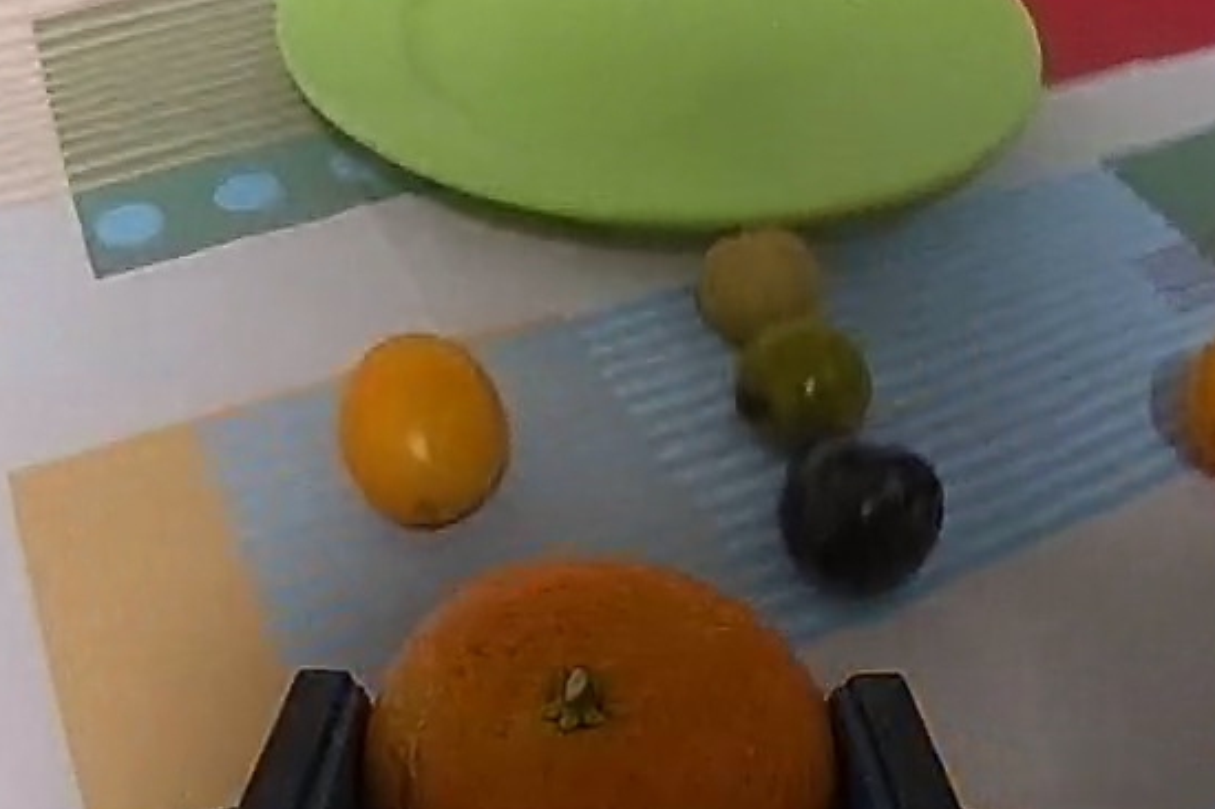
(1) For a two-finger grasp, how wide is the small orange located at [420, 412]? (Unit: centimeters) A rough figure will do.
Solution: 3 cm
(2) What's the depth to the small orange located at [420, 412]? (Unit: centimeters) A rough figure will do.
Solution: 25 cm
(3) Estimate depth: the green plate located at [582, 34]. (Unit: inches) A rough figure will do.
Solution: 15 in
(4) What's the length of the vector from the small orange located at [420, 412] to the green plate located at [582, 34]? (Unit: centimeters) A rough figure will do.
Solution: 18 cm
